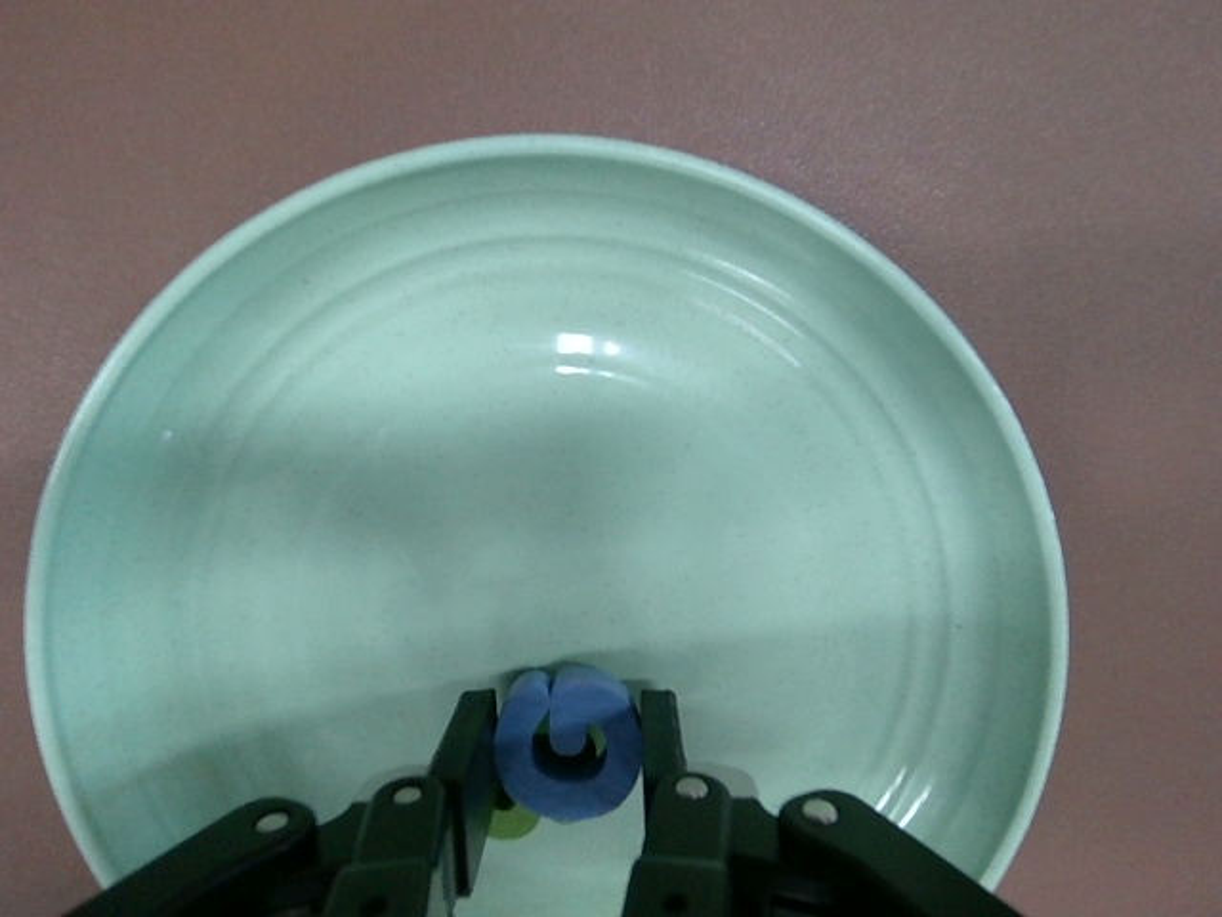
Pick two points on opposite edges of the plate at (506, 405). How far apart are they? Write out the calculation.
True span ≈ 18.1 cm
Edge pixels: (41, 506), (1049, 511)
Apparent span = √((1049 − 41)² + (511 − 506)²) = 1008 px
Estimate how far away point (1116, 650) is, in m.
0.164
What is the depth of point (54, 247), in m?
0.151
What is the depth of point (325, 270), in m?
0.139
